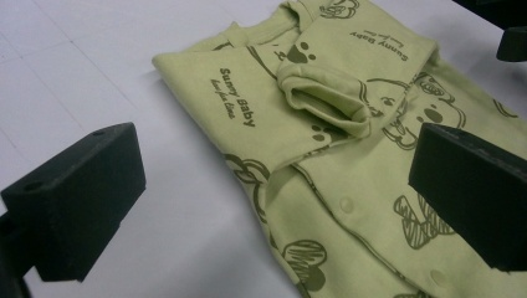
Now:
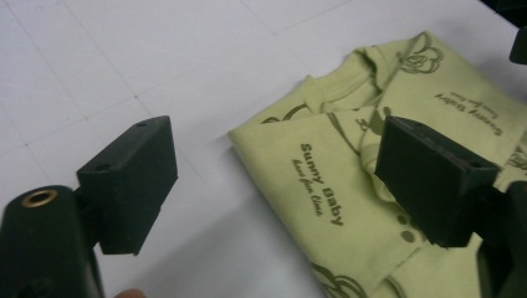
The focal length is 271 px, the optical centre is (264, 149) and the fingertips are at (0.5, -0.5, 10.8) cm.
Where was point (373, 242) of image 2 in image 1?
[282, 138]
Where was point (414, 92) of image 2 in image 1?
[331, 31]
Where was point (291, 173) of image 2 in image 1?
[208, 87]
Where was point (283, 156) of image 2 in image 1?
[202, 76]
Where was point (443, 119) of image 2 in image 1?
[355, 50]
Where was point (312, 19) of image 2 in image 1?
out of view
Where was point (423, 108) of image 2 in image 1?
[338, 43]
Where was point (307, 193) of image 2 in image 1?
[221, 100]
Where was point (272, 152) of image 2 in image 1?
[191, 72]
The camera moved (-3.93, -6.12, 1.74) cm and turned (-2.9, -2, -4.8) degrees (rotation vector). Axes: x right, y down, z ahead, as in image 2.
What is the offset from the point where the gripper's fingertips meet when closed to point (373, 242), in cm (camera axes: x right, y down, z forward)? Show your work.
Same point in image 1: (282, 138)
Lens distortion: small
Without the rotation = (282, 138) rotated by (2.9, 2, 4.8) degrees = (293, 126)
Parallax in y = 126 - 242 = -116 px
Pixels from centre = 126 - 149 = -23 px
Depth = (focal length * move down - pixels from centre * move ahead) / parallax = (271 * (-6.12) - (-23) * 1.74) / (-116) = (-1658.52 - (-40.02)) / (-116) = -1618.5 / (-116) = 14.0 cm
Right of the camera = (x - centre x) * depth / focal length = (373 - 264) * 14.0 / 271 = 5.6 cm
Down from the camera = (y - centre y) * depth / focal length = (242 - 149) * 14.0 / 271 = 4.8 cm
Offset = (right, down, depth) - fingertips = (5.6, 4.8, 14.0) - (0.5, -0.5, 10.8) = (5.1, 5.3, 3.2) cm
Between the fingers? no
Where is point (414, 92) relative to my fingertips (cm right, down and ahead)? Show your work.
Same point in image 1: (331, 31)
Lens distortion: small
Without the rotation = (331, 31) rotated by (2.9, 2, 4.8) degrees = (353, 20)
Parallax in y = 20 - 92 = -72 px
Pixels from centre = 20 - 149 = -129 px
Depth = (focal length * move down - pixels from centre * move ahead) / parallax = (271 * (-6.12) - (-129) * 1.74) / (-72) = (-1658.52 - (-224.46)) / (-72) = -1434.06 / (-72) = 19.9 cm
Right of the camera ≈ 11.1 cm
Down from the camera ≈ -4.3 cm
Offset = (right, down, depth) - fingertips = (11.1, -4.3, 19.9) - (0.5, -0.5, 10.8) = (10.6, -3.8, 9.1) cm
Between the fingers? no
